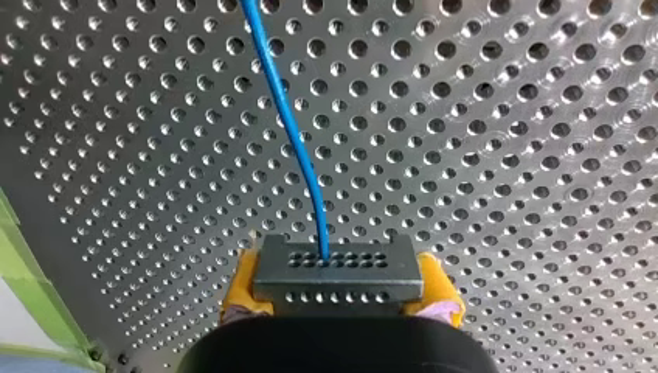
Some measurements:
The perforated table at <503, 156> has a depth from the camera of 24.9 centimetres.
Checking the dark grey connector at <339, 264> against point <73, 271>, the farther from the camera turns out to be point <73, 271>.
From the lens, point <578, 271> is about 29.7 centimetres away.
